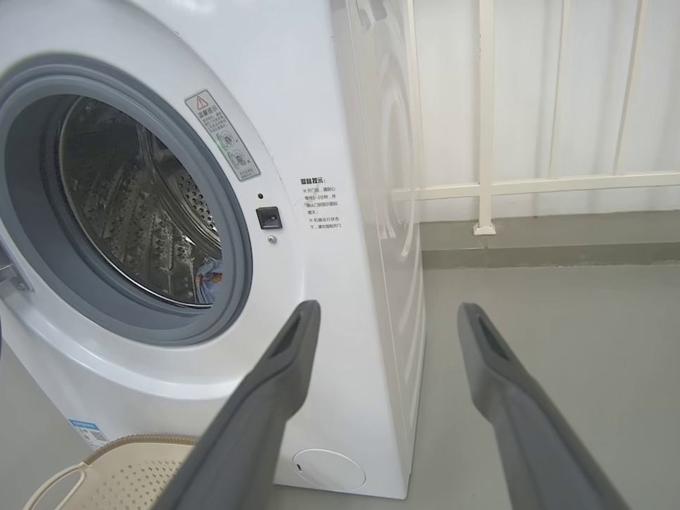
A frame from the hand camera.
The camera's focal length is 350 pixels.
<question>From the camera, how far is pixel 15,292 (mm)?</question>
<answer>507 millimetres.</answer>
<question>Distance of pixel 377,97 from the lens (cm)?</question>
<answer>34.8 centimetres.</answer>
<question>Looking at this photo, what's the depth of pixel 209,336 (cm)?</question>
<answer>45.5 centimetres.</answer>
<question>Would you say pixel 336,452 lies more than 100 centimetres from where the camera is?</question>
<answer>No.</answer>
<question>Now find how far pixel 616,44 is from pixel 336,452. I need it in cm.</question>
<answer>109.5 centimetres.</answer>
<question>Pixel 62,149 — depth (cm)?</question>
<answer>48.1 centimetres.</answer>
